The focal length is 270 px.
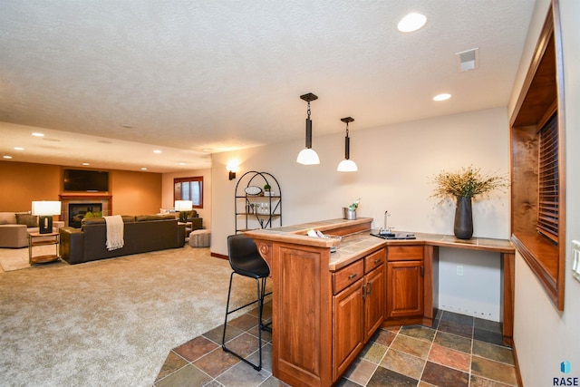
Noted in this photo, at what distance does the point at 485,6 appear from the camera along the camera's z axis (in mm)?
1456

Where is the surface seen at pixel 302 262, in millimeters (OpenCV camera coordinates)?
(88, 495, 1922)

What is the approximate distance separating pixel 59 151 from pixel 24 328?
4933mm

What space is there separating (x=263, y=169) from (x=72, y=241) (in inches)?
160

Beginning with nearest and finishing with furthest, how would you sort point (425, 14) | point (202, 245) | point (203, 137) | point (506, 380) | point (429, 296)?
1. point (425, 14)
2. point (506, 380)
3. point (429, 296)
4. point (203, 137)
5. point (202, 245)

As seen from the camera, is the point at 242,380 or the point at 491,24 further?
the point at 242,380

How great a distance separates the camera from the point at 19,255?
6023 millimetres

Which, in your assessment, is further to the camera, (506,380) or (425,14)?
(506,380)

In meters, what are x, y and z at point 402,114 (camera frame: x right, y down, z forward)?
(1.39, -0.97, 3.29)

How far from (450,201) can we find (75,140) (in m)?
6.20

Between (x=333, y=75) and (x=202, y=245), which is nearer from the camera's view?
(x=333, y=75)

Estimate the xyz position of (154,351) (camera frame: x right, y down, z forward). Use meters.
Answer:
(-1.20, 1.40, 2.37)

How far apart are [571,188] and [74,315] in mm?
4277

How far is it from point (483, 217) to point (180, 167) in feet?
28.4

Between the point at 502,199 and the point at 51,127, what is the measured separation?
591 centimetres

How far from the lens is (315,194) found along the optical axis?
445 centimetres

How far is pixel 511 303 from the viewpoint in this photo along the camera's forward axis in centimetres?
245

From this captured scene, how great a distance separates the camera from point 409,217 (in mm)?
3562

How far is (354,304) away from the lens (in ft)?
6.87

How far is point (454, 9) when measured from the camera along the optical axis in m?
1.48

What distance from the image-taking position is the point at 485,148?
10.1 feet

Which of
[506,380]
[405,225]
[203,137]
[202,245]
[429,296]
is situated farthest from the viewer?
[202,245]

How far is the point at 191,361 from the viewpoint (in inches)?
88.0
